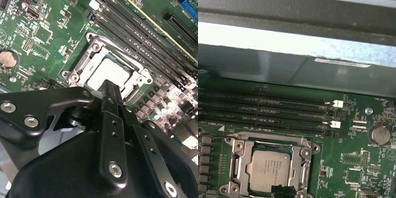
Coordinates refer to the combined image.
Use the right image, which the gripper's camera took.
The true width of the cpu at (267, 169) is 1.8 in.
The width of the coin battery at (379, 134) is 0.8 in.
